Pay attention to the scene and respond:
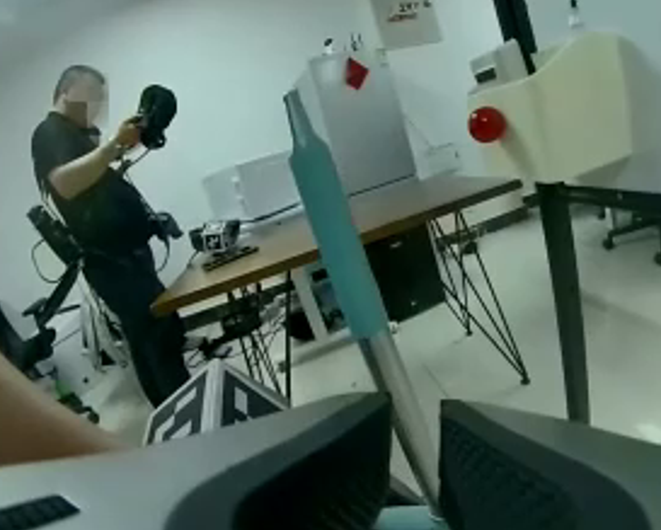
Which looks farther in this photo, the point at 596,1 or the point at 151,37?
the point at 151,37

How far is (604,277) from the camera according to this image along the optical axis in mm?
1482

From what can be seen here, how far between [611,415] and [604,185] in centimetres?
96.7

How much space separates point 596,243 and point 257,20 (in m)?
2.696

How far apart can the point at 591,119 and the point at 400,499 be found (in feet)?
1.068

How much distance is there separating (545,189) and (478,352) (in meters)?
1.220

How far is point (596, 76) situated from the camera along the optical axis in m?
0.204

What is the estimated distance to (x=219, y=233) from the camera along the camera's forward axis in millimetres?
1158

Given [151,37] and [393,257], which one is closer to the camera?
[393,257]

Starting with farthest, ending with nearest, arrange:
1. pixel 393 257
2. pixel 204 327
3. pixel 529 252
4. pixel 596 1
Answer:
pixel 204 327, pixel 529 252, pixel 393 257, pixel 596 1

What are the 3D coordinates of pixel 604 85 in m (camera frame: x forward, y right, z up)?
(0.207, 0.204, 0.136)

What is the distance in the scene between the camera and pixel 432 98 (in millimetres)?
2348

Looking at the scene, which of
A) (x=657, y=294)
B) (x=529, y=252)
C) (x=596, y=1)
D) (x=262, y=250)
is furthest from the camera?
(x=529, y=252)

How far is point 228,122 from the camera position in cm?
243.6

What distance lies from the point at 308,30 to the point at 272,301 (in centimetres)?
188.3

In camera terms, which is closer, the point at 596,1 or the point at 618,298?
the point at 596,1

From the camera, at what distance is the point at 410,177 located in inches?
84.25

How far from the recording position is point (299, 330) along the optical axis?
2.054m

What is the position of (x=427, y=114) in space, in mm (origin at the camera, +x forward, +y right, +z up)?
(2379, 657, 1063)

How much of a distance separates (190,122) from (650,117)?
2677 millimetres

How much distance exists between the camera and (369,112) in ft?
6.553

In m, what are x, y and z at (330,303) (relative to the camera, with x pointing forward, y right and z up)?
(2.232, -0.003, -0.233)

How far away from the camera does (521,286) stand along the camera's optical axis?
1.773m
